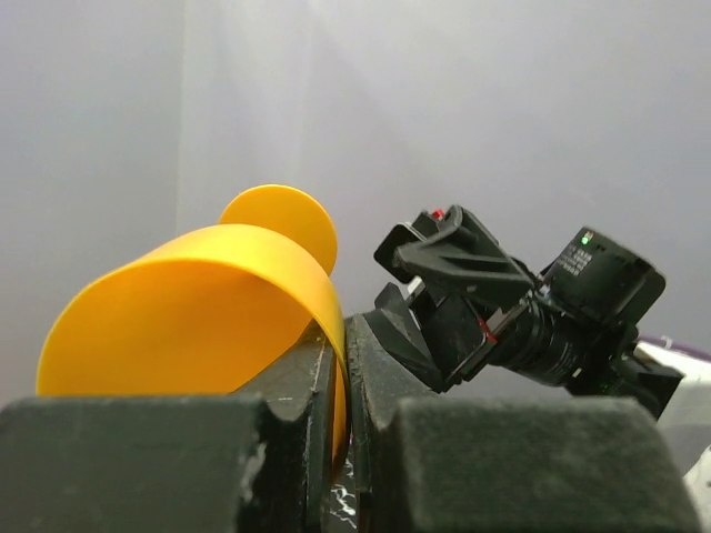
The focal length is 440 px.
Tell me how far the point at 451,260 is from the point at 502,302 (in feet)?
0.120

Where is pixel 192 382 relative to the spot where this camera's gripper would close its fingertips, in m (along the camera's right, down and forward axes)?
(-0.055, 0.023, 0.011)

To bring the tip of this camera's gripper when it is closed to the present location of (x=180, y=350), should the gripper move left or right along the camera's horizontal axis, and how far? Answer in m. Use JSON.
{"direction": "left", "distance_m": 0.059}

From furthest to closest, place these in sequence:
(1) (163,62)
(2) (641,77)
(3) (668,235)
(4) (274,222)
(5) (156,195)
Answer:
(5) (156,195) > (1) (163,62) > (3) (668,235) > (2) (641,77) > (4) (274,222)

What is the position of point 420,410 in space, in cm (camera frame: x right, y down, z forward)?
(0.6, 1.1, 3.3)

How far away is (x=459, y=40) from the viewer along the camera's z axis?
59.0 cm

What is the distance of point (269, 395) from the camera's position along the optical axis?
8.0 centimetres

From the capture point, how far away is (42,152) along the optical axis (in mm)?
574

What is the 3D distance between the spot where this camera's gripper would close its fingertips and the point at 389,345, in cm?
11.0

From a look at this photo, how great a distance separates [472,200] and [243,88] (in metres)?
0.420

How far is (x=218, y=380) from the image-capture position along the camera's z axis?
16.7 centimetres

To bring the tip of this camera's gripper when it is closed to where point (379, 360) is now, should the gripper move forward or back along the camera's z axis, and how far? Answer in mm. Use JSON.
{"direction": "back", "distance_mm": 48}

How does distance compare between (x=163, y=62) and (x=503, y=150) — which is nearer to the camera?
(x=503, y=150)

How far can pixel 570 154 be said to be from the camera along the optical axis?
591 mm

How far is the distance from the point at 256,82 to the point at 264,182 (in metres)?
0.164

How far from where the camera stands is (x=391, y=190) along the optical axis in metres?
0.686

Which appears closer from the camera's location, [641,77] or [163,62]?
[641,77]

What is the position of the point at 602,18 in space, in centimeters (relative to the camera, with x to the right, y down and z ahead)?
(31.9, -31.4, 53.6)

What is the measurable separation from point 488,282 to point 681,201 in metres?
0.505

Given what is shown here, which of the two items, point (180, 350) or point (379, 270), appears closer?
point (180, 350)

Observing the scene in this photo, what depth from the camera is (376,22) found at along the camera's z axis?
618mm

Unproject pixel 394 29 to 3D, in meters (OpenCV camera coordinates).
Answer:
(0.067, -0.341, 0.612)

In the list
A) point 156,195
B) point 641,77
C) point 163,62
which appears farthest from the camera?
point 156,195

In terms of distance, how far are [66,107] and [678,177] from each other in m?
0.822

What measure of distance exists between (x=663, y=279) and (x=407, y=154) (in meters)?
0.415

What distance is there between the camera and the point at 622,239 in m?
0.599

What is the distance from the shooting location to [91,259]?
70.2cm
